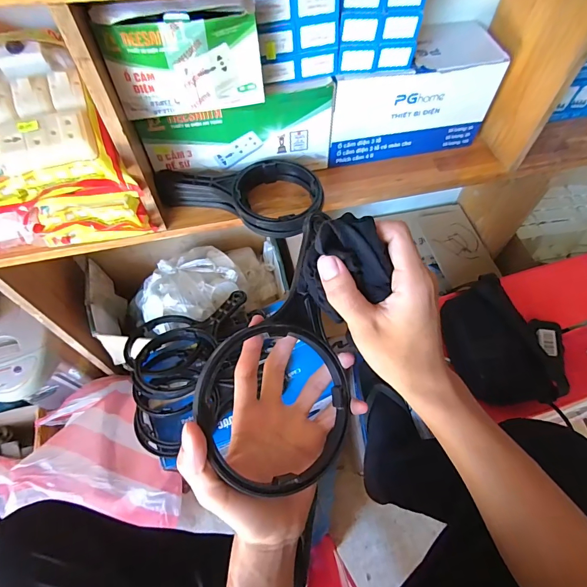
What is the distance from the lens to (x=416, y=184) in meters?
0.65

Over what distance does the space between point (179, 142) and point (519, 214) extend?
70.8 centimetres

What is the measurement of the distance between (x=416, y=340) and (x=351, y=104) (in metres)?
0.44

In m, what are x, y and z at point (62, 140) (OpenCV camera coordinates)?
(-0.256, -0.169, 0.442)

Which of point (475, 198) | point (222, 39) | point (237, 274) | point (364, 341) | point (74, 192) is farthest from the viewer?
point (475, 198)

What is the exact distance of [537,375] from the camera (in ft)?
1.65

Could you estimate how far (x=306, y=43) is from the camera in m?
0.49

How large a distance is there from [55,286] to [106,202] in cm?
34.5

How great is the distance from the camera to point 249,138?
22.62 inches

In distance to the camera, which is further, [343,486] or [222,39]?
[343,486]

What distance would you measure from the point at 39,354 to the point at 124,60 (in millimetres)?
578

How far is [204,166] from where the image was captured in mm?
596

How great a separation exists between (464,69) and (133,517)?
101.1 centimetres

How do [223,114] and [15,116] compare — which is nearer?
[15,116]

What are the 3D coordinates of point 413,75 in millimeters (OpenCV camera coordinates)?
(180, -321, 558)

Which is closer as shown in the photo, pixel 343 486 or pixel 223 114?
pixel 223 114

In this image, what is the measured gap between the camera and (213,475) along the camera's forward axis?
252 millimetres

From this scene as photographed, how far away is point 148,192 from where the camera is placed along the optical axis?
516mm

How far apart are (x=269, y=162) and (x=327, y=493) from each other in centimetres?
75.8

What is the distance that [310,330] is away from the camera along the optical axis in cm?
31.8

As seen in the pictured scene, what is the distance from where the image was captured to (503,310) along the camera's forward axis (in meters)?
0.56

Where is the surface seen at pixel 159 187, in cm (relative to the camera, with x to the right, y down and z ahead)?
(-20.7, -16.3, 60.3)

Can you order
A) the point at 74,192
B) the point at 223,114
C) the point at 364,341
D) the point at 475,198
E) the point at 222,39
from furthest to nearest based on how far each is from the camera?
the point at 475,198, the point at 223,114, the point at 74,192, the point at 222,39, the point at 364,341
